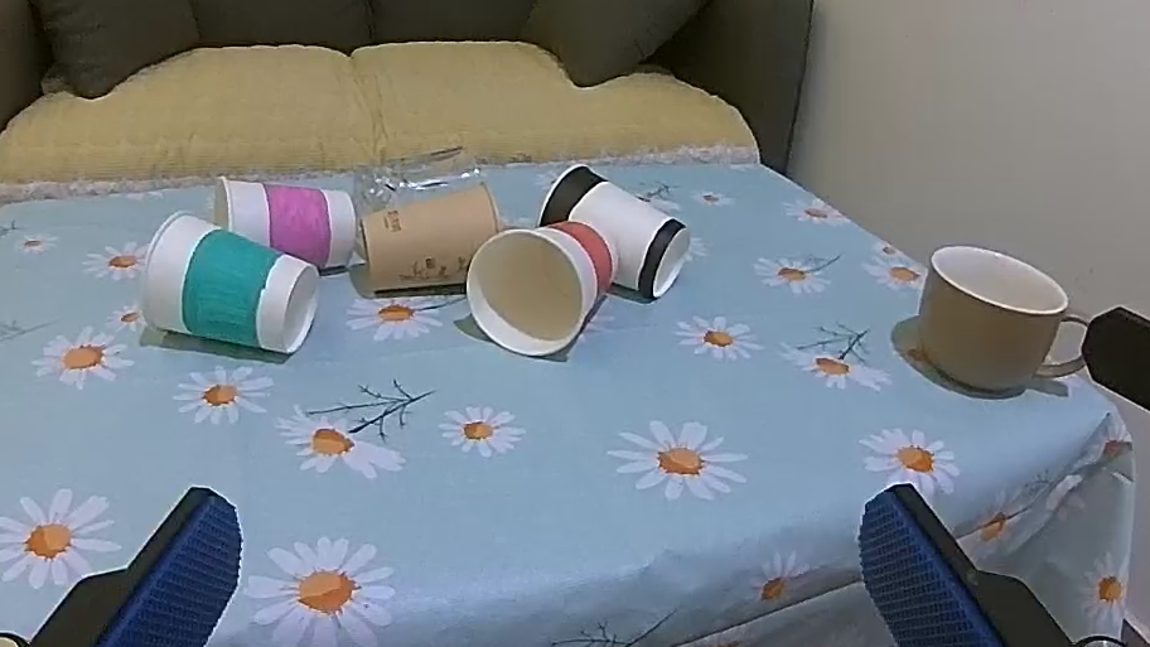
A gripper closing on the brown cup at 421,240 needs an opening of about 6.0 centimetres.
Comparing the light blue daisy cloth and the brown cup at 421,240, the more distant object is the brown cup.
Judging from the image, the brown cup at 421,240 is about 8.9 centimetres long.
